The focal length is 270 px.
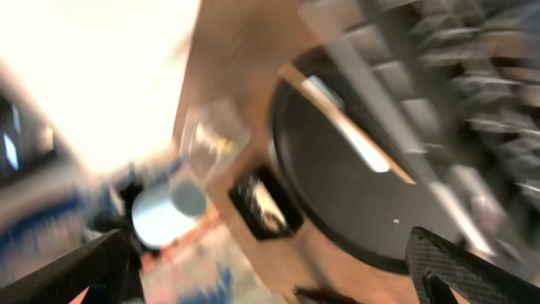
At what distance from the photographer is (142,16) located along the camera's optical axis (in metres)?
0.507

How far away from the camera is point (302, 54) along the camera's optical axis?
40.6 centimetres

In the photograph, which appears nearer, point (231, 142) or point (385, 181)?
point (385, 181)

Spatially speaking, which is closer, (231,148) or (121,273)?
(121,273)

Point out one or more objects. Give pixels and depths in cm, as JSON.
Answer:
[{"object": "round tray", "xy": [337, 212], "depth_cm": 51.5}, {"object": "cup", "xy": [170, 207], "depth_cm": 34.2}]

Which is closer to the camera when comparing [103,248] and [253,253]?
[103,248]

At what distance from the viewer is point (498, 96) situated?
0.234m

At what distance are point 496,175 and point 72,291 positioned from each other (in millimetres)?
306

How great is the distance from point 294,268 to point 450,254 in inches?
31.65

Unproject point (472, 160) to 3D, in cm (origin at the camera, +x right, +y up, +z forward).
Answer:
(17.8, -0.9, 23.5)

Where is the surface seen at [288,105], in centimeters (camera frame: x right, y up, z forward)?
(3.6, 7.9, 47.9)

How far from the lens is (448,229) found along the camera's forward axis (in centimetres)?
34.3

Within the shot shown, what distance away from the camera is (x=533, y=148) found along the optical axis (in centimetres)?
22.8

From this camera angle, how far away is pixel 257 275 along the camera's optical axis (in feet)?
3.880

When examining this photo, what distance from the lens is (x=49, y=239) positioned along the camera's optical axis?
975 mm

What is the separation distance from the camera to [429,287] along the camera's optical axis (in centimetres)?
8.4

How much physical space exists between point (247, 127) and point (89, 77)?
356 millimetres

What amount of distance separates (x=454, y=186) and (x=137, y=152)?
46.65 inches
